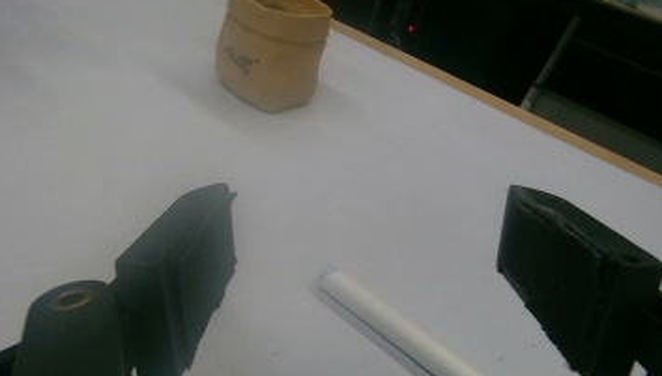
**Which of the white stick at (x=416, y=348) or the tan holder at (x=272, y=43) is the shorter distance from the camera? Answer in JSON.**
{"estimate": "white stick"}

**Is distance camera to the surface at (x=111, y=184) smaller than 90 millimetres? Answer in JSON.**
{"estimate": false}

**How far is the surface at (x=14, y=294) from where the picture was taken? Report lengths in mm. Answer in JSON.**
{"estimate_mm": 161}

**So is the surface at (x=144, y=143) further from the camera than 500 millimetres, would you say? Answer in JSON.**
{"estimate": false}

